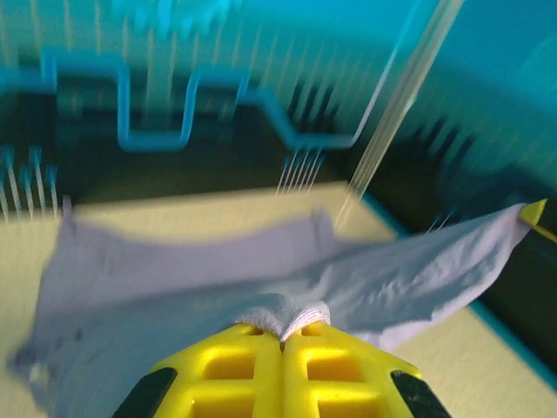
| the point at x=142, y=46 depth from viewpoint | 53.2cm. |
| camera depth of the point at x=325, y=162 | 92.5cm. |
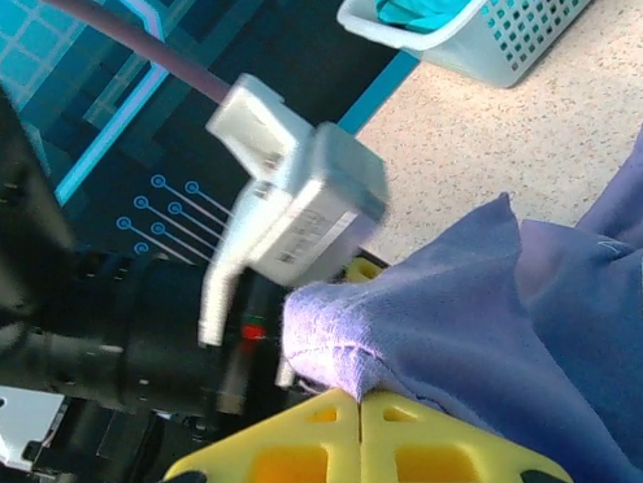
| the point at x=385, y=190 depth from viewpoint | 15.1cm. |
| camera depth of the point at x=422, y=198 | 45.9cm. |
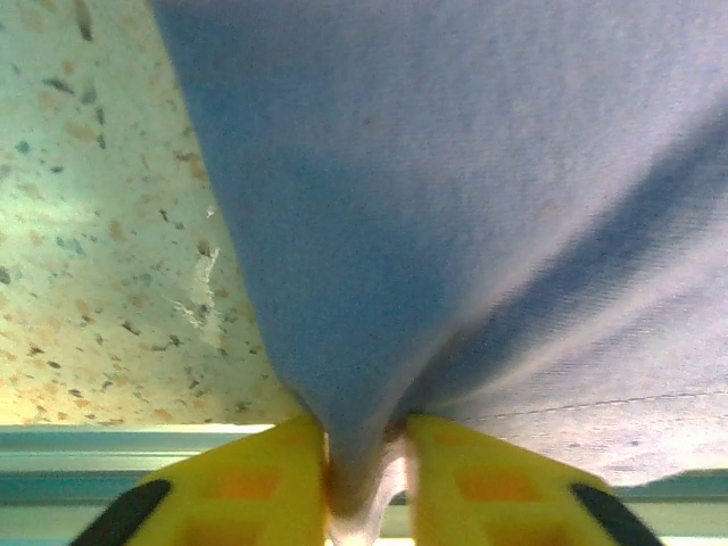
| the point at x=592, y=266 depth from viewpoint | 6.9cm. |
| camera depth of the point at x=495, y=302 | 7.3cm. |
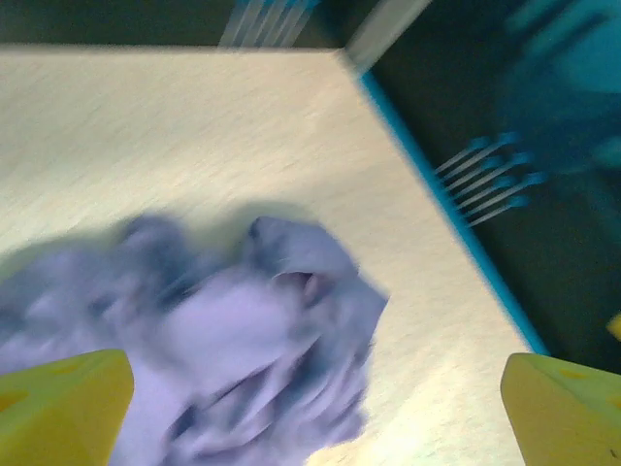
| the point at x=399, y=422 depth from viewpoint | 39.9cm. |
| camera depth of the point at x=570, y=149 | 51.8cm. |
